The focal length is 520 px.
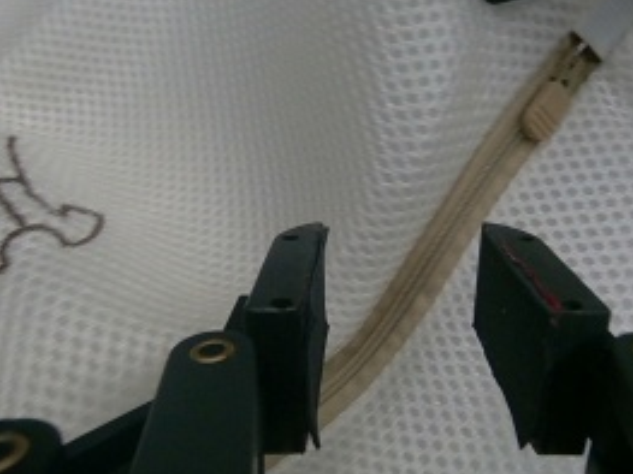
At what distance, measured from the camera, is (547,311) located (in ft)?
0.24

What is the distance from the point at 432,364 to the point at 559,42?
9.9cm

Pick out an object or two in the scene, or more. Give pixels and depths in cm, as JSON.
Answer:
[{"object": "zipper", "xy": [444, 232], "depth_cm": 15.2}]

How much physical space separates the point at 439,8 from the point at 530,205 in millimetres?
61

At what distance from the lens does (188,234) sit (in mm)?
180

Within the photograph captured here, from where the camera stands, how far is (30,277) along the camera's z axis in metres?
0.16

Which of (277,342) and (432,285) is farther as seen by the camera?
(432,285)

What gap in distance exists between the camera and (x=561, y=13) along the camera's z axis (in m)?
0.14

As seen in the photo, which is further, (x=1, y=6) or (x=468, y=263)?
(x=1, y=6)

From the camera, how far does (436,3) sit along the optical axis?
0.473ft

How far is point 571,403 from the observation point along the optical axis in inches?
2.94

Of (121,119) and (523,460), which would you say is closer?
(523,460)

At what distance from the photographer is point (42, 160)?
0.19m

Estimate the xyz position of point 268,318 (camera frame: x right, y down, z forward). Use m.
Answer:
(-0.007, 0.012, 0.075)

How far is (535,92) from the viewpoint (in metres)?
0.15

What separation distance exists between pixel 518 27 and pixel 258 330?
0.397ft

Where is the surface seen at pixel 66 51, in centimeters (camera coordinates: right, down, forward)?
(-9.5, -7.1, 20.6)

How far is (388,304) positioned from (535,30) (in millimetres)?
90
